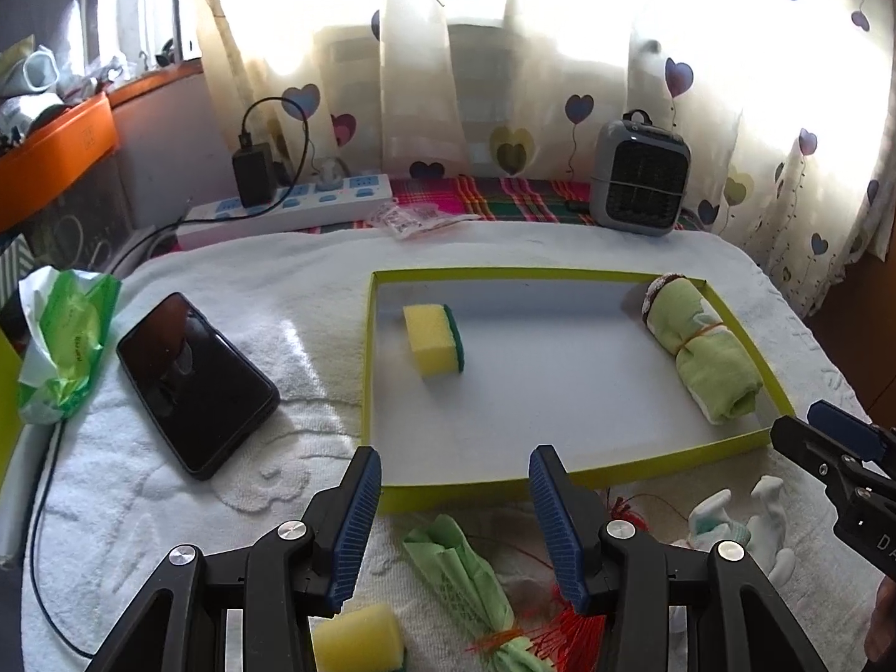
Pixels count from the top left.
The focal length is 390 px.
1. In this image, is the yellow-green sponge at x=434, y=341 narrower than 0.54 in? Return a boolean.
False
2. how far away is the black phone at x=205, y=398 from the camera in this shot
Roughly 7.8 in from the viewpoint.
3. Length of the yellow-green sponge at x=434, y=341?
1.6 in.
